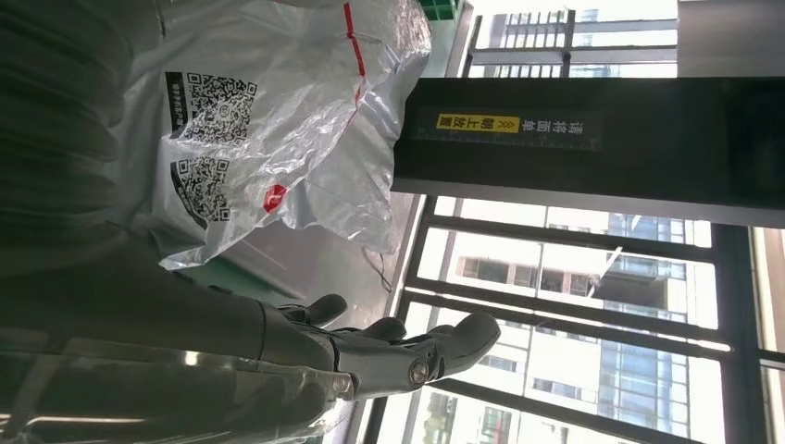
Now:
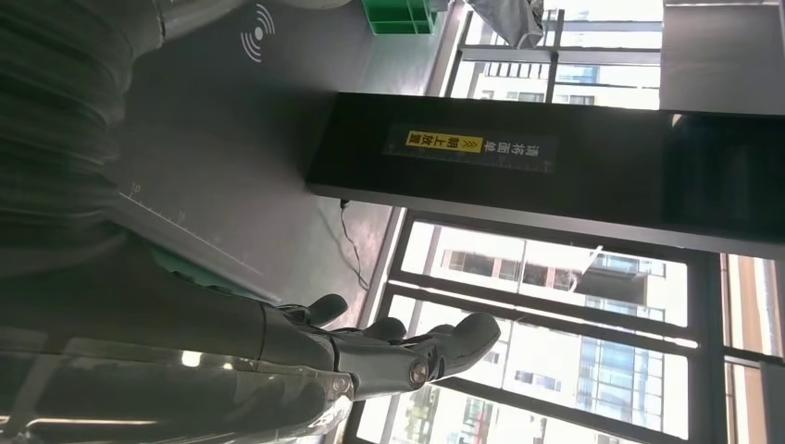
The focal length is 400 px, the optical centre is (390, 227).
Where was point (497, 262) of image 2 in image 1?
[512, 268]
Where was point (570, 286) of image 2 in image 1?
[588, 291]
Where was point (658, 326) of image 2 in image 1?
[682, 329]
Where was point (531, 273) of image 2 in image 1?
[547, 279]
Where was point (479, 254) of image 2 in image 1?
[494, 261]
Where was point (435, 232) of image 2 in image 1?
[450, 238]
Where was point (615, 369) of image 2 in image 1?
[636, 376]
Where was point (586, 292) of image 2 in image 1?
[604, 297]
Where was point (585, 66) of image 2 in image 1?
[597, 65]
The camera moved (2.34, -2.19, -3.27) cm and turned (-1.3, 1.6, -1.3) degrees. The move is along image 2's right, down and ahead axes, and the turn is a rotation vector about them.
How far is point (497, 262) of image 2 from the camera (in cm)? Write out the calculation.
Match in image 1: (512, 268)
Lens distortion: small
Corrected for the turn = (512, 268) rotated by (1.3, -1.6, 1.3) degrees = (499, 261)
Disparity in x = 499 - 497 = 2 px, too small to triangulate
Depth ~ 321.8 cm
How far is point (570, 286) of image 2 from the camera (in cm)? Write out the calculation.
Match in image 1: (588, 291)
Lens distortion: small
Corrected for the turn = (588, 291) rotated by (1.3, -1.6, 1.3) degrees = (572, 285)
Disparity in x = 572 - 570 = 2 px, too small to triangulate
Depth ~ 294.1 cm
